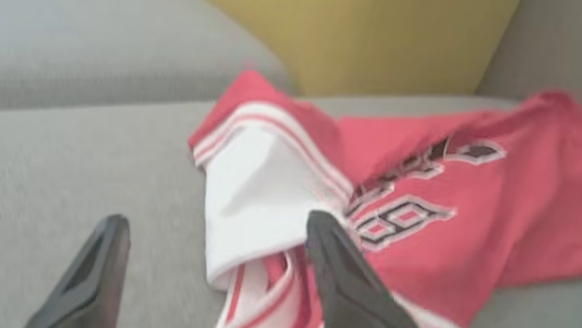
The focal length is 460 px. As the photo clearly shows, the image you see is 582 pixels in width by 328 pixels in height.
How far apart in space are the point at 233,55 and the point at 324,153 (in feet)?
1.408

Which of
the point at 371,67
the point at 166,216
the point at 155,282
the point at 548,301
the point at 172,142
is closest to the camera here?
the point at 155,282

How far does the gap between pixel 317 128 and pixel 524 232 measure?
0.142 meters

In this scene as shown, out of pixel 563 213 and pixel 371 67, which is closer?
pixel 563 213

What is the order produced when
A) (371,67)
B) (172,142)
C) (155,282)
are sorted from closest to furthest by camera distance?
(155,282) < (172,142) < (371,67)

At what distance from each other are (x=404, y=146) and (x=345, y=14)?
0.406 m

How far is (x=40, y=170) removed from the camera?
0.282m

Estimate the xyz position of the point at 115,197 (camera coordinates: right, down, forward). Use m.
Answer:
(-0.109, 0.021, 0.273)

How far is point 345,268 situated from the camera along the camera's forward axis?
0.280ft

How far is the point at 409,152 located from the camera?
1.096ft

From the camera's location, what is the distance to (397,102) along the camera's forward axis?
58.4 centimetres

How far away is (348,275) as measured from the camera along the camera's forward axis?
0.083 m

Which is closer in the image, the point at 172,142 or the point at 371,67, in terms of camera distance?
the point at 172,142

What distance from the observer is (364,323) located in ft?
0.250

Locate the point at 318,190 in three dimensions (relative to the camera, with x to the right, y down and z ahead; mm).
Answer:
(15, 16, 269)

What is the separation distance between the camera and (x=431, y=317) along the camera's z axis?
206 millimetres

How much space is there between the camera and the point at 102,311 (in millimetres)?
76

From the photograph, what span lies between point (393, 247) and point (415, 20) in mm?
512

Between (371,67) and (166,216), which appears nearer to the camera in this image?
(166,216)

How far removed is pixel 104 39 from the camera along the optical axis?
1.927ft

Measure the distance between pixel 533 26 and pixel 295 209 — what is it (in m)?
0.717

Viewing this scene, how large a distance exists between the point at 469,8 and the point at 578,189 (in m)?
0.417

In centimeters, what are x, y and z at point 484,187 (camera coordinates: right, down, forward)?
(12.3, 1.6, 31.4)
